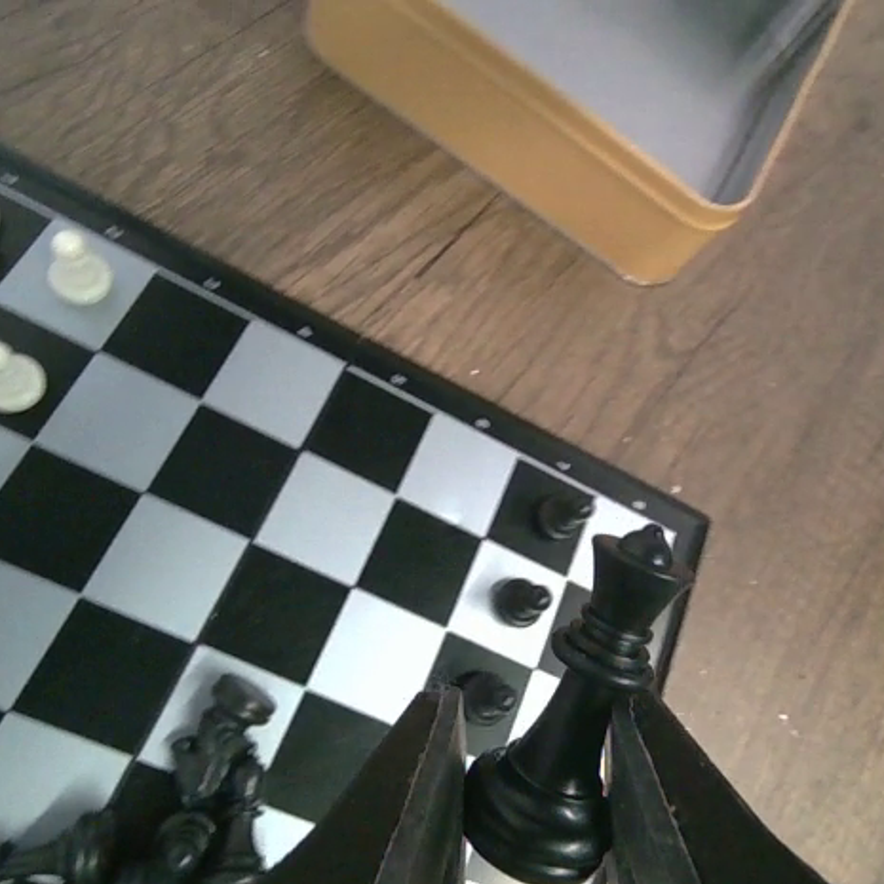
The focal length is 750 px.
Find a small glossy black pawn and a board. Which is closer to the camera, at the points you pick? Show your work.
Small glossy black pawn: at (565, 512), depth ≈ 24.9 cm
Board: at (240, 489), depth ≈ 21.9 cm
Comparison: 21.9 < 24.9
Answer: board
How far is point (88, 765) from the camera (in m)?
0.188
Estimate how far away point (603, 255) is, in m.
0.305
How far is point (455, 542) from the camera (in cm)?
23.9
